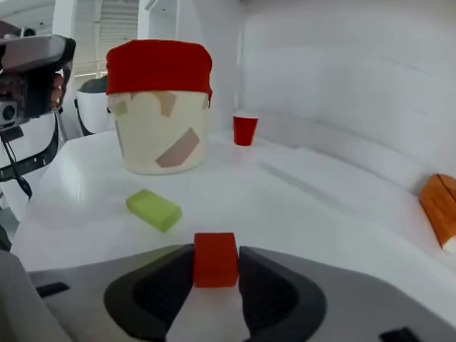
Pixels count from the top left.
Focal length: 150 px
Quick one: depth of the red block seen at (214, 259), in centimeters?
9.5cm
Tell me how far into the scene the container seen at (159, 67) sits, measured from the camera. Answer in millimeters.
166mm
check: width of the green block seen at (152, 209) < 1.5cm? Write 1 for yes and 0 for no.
0
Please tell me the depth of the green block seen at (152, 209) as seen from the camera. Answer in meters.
0.146m
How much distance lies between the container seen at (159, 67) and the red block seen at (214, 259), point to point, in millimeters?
223mm
